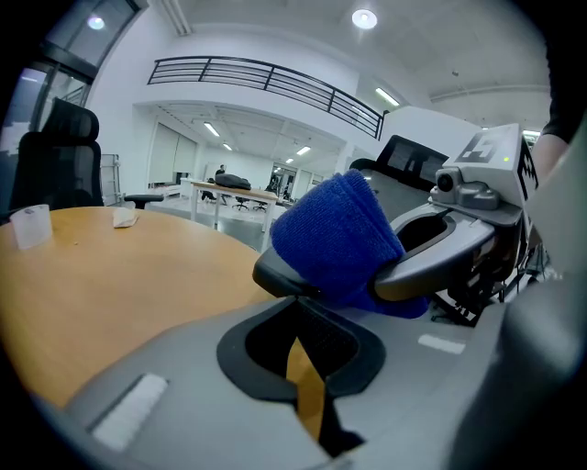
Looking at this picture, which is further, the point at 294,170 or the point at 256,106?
the point at 294,170

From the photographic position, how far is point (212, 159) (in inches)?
173.39

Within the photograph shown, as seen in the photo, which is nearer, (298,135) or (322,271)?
(322,271)

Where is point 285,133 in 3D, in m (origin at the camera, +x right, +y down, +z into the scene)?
(-0.298, -2.759, 3.444)

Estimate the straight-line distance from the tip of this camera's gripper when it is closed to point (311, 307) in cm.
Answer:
2.3

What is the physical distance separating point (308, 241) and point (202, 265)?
221 mm

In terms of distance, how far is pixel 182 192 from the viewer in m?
4.123

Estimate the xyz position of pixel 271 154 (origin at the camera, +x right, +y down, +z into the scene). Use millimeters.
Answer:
(-876, -2757, 4594)

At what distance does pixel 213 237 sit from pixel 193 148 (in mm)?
6270

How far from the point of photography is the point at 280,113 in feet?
7.787

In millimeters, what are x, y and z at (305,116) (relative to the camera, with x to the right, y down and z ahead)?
(209, -2498, 2500)

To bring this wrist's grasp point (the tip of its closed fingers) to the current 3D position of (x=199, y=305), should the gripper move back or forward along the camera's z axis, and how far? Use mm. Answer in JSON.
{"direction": "forward", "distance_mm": 31}

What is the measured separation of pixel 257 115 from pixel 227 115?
92.8cm

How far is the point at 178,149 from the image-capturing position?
386.4 centimetres

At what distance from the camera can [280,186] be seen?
4738mm

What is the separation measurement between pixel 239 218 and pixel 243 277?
3193 millimetres

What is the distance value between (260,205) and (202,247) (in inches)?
186.74

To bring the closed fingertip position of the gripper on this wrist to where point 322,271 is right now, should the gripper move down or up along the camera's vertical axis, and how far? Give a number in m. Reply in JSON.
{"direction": "up", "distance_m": 0.025}

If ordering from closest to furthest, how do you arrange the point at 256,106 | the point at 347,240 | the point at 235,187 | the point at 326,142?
1. the point at 347,240
2. the point at 235,187
3. the point at 256,106
4. the point at 326,142

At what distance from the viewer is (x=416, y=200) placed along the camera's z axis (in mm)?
433

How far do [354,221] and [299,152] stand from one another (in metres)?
4.928

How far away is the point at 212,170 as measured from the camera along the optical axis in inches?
177.77

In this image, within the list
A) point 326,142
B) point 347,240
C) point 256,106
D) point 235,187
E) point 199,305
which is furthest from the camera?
point 326,142

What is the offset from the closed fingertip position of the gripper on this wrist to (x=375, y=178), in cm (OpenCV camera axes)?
(29.7, -25.5, 36.2)

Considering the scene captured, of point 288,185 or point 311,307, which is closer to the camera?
point 311,307

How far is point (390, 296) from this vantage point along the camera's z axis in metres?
0.086

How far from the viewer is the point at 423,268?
0.230 feet
